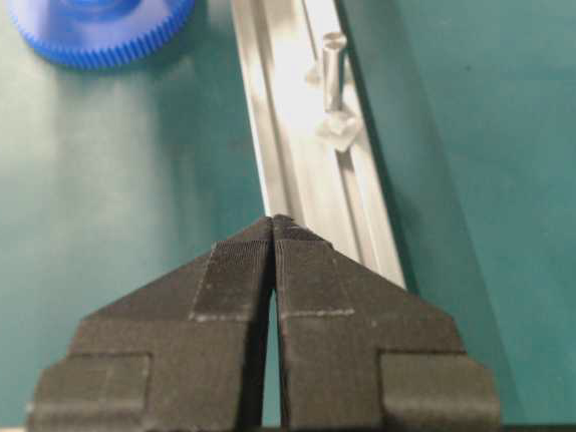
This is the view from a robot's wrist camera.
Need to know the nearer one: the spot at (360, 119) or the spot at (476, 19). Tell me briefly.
Should be the spot at (360, 119).
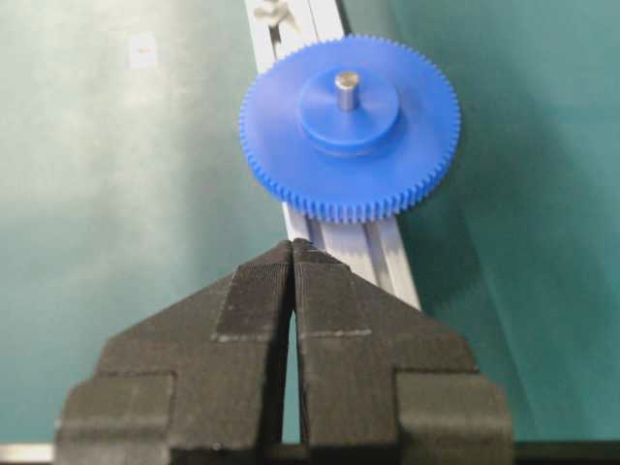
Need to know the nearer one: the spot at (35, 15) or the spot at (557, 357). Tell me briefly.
Should be the spot at (557, 357).
